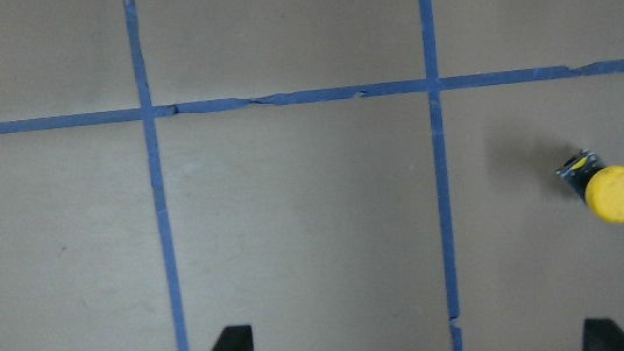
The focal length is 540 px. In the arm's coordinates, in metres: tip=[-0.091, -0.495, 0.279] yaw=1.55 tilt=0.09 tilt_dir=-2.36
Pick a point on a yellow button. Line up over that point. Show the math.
Yellow button: pixel (617, 190)
Where the gripper would land: (413, 191)
Gap right in the image ≈ 0.135 m
Gap up in the image ≈ 0.010 m
Image right, in the arm's axes = (cos(yaw), sin(yaw)) = (cos(1.55), sin(1.55)) = (0.021, 1.000)
Image up, in the arm's axes = (-sin(yaw), cos(yaw)) = (-1.000, 0.021)
Move = gap right × image right + gap up × image up = 0.135 × (0.021, 1.000) + 0.010 × (-1.000, 0.021) = (-0.007, 0.135) m
New position = tip + move = (-0.091, -0.495) + (-0.007, 0.135) = (-0.098, -0.360) m
Length of the move = √((-0.007)² + 0.135²) = 0.135 m
Lined up to begin with (within 0.02 m)? 0.135 ≥ 0.02, so no
